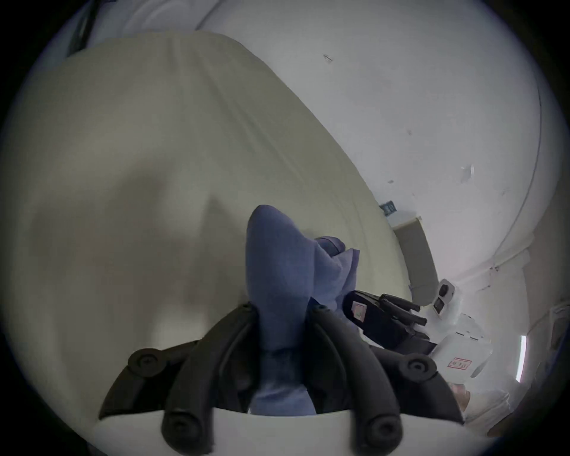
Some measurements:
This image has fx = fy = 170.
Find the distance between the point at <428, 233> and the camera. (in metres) It's roughly 1.625 m from the lens.
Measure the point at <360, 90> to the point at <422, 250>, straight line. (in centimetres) Estimated: 137.3 cm.
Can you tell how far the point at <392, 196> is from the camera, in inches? 49.6 in from the camera.
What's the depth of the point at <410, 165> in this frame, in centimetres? Estimated at 96.8 cm.
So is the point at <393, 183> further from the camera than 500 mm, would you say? yes
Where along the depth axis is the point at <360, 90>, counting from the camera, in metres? Roughly 0.638 m from the viewpoint.
